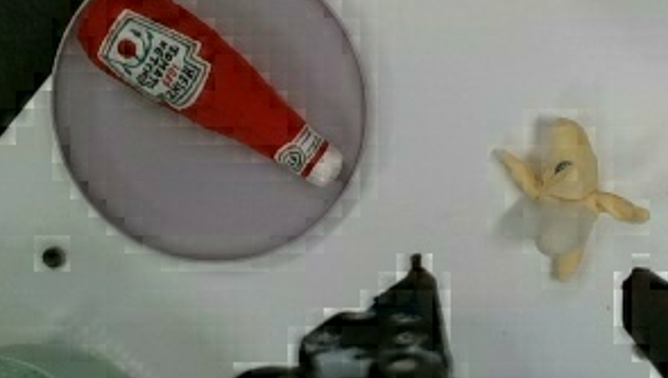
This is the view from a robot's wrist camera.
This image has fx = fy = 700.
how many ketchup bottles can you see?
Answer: There is one ketchup bottle.
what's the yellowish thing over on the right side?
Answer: a peeled toy banana
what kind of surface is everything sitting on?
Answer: a plain white tabletop
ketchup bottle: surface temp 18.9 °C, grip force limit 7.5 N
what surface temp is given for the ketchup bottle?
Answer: 18.9 °C
I want to know how far the spot at 225,73 is from the ketchup bottle at 207,80. Report lengths in mm.
Answer: 13 mm
Camera distance of the spot at 614,297? Report lengths in mm.
Answer: 540 mm
What distance is there between the plate at 134,191 and the banana at 562,191? Report lengths in mm.
Answer: 334 mm
